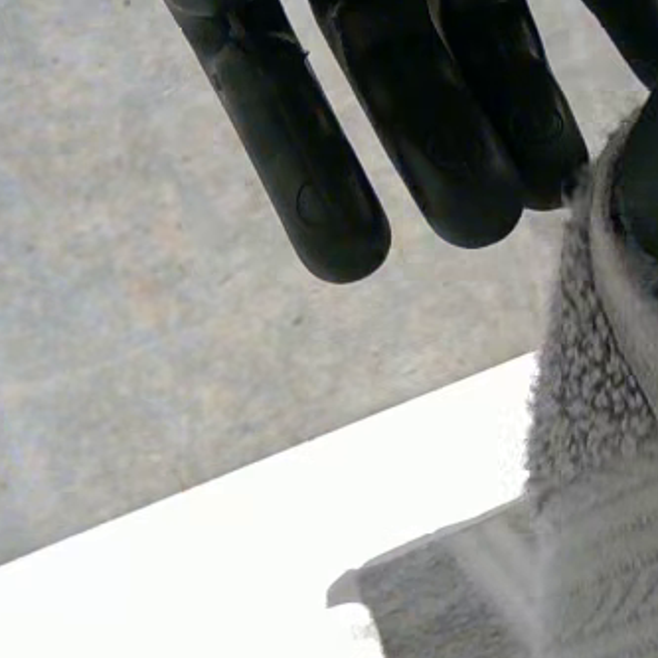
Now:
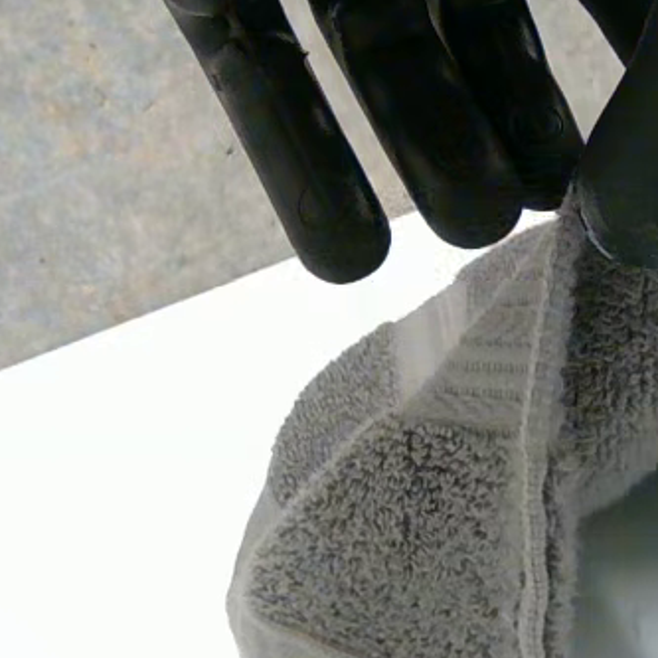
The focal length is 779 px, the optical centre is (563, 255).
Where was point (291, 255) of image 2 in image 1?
[350, 421]
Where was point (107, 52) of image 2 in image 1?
[191, 232]
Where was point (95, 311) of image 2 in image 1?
[160, 478]
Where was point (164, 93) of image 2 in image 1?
[240, 269]
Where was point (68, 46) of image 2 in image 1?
[158, 228]
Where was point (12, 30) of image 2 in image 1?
[109, 215]
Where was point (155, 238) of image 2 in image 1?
[222, 405]
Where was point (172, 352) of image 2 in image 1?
[236, 527]
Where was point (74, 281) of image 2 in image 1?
[142, 449]
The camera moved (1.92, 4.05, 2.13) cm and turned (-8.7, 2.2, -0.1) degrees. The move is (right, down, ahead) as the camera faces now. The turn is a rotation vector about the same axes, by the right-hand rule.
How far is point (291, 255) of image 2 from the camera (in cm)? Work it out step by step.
Match in image 1: (350, 421)
Lens distortion: small
Corrected for the turn = (350, 421) rotated by (8.7, -2.2, 0.1) degrees = (322, 301)
Parallax in y = 301 - 255 = 46 px
Pixels from centre = 301 - 255 = 46 px
Depth = (focal length · move down - pixels from centre · move ahead) / parallax = (779 · 4.05 - 46 · 2.13) / 46 = (3154.95 - 97.98) / 46 = 3056.97 / 46 = 66.5 cm
